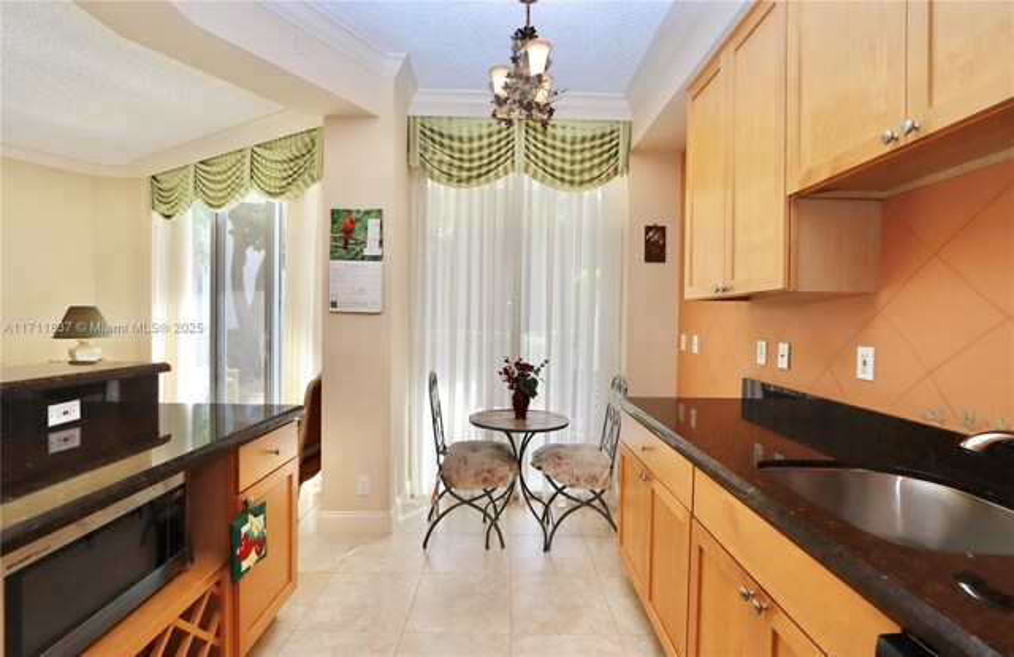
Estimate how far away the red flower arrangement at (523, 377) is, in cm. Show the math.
Opposite edges: (500, 367), (542, 381)
Actual size ≈ 27.5 cm
Apparent size = √((542 − 500)² + (381 − 367)²) = 44 px
Focal length ≈ 470 px
Depth = focal length × actual size ÷ apparent size = 470 × 27.5 ÷ 44 = 293.8 cm
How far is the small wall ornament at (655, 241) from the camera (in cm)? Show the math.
Opposite edges: (655, 223), (655, 263)
Actual size ≈ 27.3 cm
Apparent size = 263 − 223 = 40 px
Depth = focal length × actual size ÷ apparent size = 470 × 27.3 ÷ 40 = 320.8 cm
